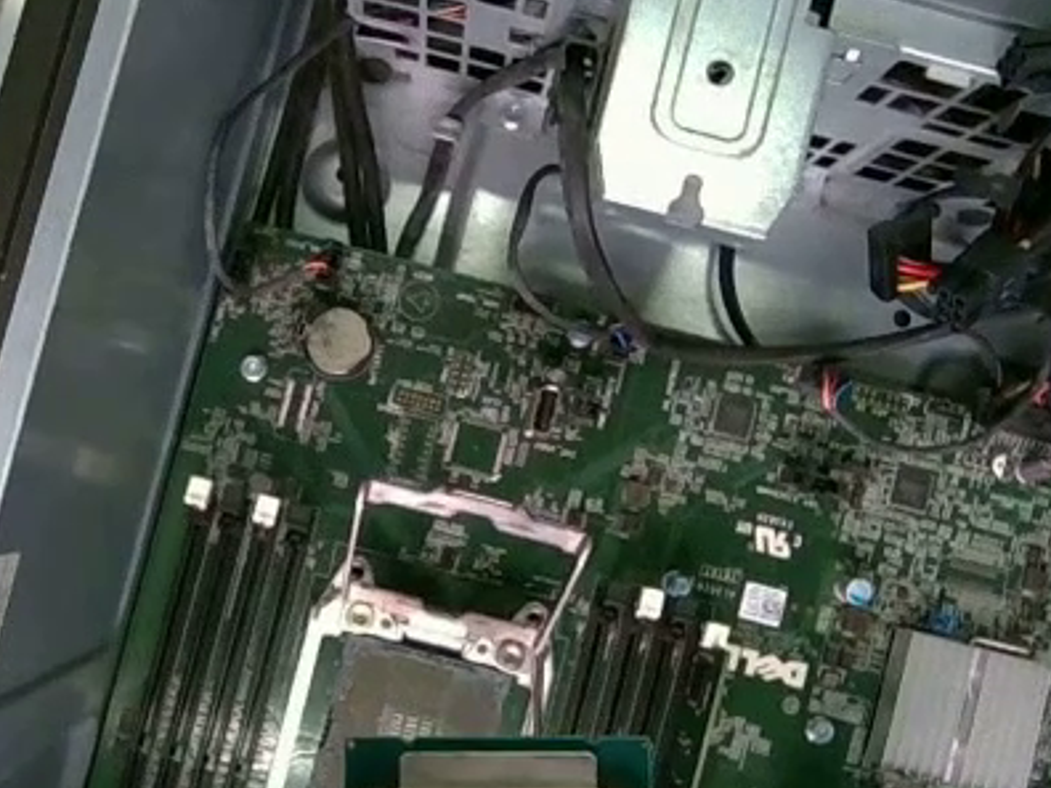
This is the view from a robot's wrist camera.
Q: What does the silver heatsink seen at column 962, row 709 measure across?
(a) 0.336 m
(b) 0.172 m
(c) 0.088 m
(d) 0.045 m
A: d
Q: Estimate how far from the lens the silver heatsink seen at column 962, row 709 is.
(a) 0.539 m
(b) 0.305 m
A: b
